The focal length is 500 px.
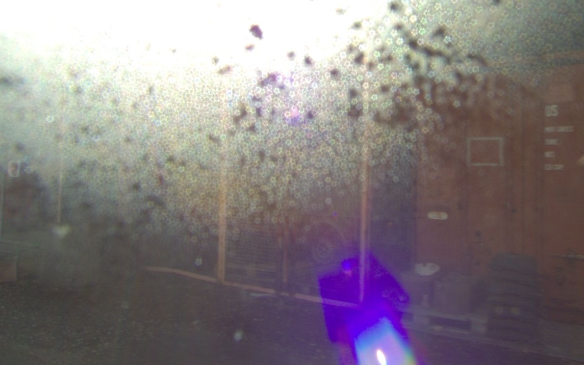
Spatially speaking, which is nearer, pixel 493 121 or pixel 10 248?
pixel 493 121

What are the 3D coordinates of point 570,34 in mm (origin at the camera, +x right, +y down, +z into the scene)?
(6628, -3376, 11468)

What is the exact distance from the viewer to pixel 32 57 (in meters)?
17.6

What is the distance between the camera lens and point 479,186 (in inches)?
207

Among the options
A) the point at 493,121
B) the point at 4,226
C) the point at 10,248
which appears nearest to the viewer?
the point at 493,121

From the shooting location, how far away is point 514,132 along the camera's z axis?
198 inches

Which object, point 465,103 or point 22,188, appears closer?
point 465,103

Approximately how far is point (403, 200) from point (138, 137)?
3887mm

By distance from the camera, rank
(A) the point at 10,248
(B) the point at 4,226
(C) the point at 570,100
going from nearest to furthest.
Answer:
1. (C) the point at 570,100
2. (A) the point at 10,248
3. (B) the point at 4,226

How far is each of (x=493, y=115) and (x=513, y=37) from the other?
280 inches

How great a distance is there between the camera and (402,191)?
20.8ft

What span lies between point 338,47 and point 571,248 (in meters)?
10.3

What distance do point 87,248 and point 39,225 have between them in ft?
24.4

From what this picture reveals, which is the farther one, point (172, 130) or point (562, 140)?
point (172, 130)

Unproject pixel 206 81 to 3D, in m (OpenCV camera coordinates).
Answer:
(-3.25, -3.71, 19.17)

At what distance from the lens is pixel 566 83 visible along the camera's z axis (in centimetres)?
476

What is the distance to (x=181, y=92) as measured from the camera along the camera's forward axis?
21.1m

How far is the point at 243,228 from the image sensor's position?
245 inches

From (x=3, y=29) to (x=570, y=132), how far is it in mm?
9610

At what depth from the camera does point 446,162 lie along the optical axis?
5477mm

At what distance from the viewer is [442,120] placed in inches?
216

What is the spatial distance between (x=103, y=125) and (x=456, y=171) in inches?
413

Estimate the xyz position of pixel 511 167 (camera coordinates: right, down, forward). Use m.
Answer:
(2.26, -0.15, 5.06)
